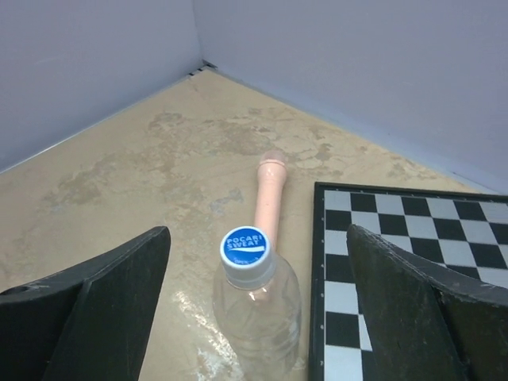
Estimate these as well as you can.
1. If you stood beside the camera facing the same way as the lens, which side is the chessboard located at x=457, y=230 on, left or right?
Right
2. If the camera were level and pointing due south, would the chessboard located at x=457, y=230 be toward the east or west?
West
